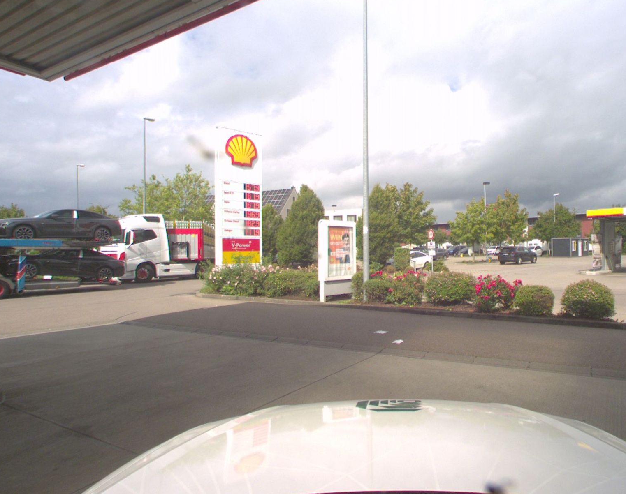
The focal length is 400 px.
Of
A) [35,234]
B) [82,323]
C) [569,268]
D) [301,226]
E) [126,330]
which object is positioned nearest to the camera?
[126,330]

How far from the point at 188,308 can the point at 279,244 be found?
72.9 feet

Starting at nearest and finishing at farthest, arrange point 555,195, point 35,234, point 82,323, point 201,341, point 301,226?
point 201,341, point 82,323, point 35,234, point 301,226, point 555,195

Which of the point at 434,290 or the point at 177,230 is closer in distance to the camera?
the point at 434,290

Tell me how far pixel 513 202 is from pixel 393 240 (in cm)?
2058

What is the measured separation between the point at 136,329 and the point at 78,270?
11.8 m

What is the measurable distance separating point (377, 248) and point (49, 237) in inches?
663

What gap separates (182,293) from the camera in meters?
19.3

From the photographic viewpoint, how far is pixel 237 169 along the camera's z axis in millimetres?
18484

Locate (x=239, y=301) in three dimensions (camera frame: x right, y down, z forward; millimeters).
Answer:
(-2386, 1845, 14510)

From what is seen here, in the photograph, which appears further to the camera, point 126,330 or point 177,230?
point 177,230

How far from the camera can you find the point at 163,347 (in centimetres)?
759

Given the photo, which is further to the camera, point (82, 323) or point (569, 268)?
point (569, 268)

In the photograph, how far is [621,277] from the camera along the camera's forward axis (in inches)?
714

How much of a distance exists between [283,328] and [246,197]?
11088 millimetres

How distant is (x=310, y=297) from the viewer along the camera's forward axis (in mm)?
13967

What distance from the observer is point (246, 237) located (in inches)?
736

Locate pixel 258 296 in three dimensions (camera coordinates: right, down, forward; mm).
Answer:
(-1856, 1767, 15091)

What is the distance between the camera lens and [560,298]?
7.85m

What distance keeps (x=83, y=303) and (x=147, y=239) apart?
9138 millimetres

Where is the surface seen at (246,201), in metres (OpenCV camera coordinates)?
(-2.77, -2.02, 18.67)

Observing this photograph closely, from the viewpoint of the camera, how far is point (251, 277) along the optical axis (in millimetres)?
15031

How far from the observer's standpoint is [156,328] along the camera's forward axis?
9.58 meters
